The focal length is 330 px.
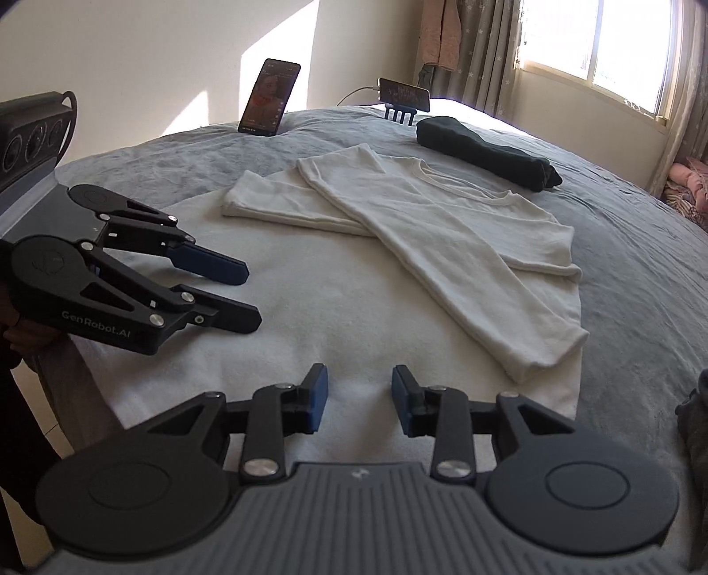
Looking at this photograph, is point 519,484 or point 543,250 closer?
point 519,484

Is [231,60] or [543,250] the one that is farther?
[231,60]

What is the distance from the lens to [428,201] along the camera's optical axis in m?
0.336

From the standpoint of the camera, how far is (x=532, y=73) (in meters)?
1.751

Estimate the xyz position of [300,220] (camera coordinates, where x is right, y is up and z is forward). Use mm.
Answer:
(-48, 64, 276)

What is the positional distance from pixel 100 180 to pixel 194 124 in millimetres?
996

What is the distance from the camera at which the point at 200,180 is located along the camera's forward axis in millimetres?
332

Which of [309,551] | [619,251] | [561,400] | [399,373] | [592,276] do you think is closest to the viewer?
[309,551]

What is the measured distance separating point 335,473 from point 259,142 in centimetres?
52.9

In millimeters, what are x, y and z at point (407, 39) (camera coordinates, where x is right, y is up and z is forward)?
(379, 1927, 1920)

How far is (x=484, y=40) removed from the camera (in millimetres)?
1706

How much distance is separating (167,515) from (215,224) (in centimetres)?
26.0

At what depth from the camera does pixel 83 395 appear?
0.131 metres

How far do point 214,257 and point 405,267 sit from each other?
133 millimetres

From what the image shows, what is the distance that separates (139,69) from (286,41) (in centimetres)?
73.2

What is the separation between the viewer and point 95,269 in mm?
125

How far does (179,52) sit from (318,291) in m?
1.231

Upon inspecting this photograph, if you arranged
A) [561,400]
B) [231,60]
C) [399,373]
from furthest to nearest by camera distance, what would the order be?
[231,60], [561,400], [399,373]

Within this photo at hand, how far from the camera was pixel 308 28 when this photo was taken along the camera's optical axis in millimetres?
1218

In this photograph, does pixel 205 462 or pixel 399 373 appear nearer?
pixel 205 462

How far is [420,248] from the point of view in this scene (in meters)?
0.253

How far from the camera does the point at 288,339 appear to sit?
17.5cm

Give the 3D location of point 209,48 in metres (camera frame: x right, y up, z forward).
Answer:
(-0.566, 0.944, 0.908)
